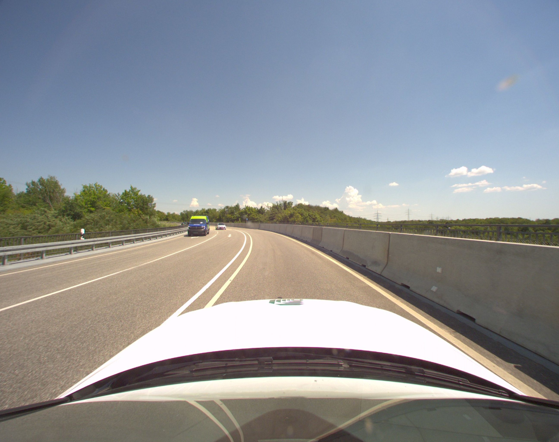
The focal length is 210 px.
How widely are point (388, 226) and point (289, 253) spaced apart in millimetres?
5512

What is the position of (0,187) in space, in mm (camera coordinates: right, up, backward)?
(-76915, 8726, -56828)

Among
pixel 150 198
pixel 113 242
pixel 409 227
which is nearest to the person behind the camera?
pixel 409 227

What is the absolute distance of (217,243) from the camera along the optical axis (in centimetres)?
1598

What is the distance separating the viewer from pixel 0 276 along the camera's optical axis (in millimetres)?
6472

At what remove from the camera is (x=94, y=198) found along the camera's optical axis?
52.0m

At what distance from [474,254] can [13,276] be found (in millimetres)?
11789

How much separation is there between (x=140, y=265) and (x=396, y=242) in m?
8.76

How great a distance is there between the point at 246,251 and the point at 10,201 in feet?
284

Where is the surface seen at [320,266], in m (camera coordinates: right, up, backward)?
(1.22, -1.53, -6.88)

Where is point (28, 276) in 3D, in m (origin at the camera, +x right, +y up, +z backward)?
(-7.80, -1.72, -6.41)

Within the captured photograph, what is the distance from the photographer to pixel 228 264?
24.9 ft

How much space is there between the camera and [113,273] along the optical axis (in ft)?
21.4

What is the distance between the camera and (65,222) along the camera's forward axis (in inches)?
1790

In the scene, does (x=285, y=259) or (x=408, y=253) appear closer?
(x=408, y=253)

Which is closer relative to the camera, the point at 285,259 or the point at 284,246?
the point at 285,259

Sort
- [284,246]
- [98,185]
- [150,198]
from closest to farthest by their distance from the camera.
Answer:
[284,246], [150,198], [98,185]

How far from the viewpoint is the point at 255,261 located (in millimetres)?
8116

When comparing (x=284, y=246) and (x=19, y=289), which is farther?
(x=284, y=246)

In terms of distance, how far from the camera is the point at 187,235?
88.9 feet

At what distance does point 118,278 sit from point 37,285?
5.79 feet

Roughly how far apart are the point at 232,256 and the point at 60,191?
85.7m

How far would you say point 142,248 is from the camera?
44.1 feet
